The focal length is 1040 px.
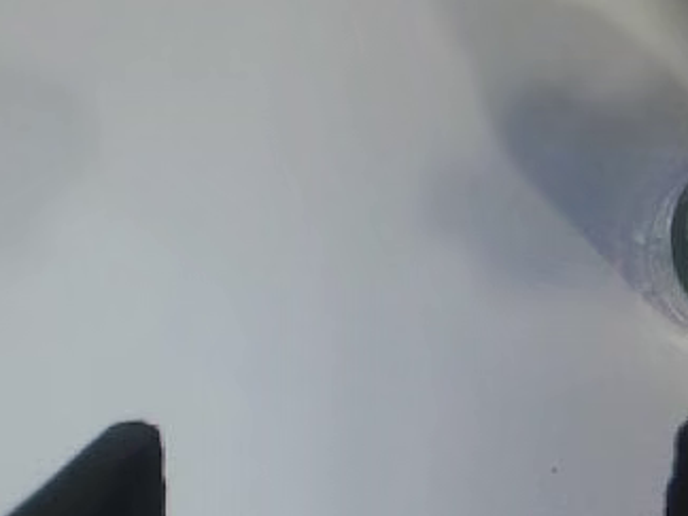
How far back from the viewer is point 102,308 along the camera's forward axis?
1.060ft

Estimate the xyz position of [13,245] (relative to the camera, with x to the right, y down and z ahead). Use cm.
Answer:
(-10.0, -0.4, 32.4)

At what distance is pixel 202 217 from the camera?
329 mm

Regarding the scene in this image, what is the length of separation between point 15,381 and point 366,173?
123 millimetres

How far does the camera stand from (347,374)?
0.326 metres

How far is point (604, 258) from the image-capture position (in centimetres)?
33.8

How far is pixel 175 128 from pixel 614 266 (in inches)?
5.85

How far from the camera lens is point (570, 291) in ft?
1.100

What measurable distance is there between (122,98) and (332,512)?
0.473ft

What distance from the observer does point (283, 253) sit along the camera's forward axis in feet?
1.082

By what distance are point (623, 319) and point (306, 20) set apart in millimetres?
142

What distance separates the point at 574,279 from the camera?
1.102 ft

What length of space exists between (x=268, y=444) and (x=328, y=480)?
0.069ft

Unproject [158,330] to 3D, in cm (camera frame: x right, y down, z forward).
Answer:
(-5.7, 2.2, 32.4)

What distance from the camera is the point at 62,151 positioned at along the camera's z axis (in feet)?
1.077

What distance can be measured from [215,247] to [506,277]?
93mm

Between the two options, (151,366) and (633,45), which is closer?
(151,366)

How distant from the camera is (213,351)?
32.4cm

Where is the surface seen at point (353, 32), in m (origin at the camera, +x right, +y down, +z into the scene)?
(0.003, -0.074, 0.341)
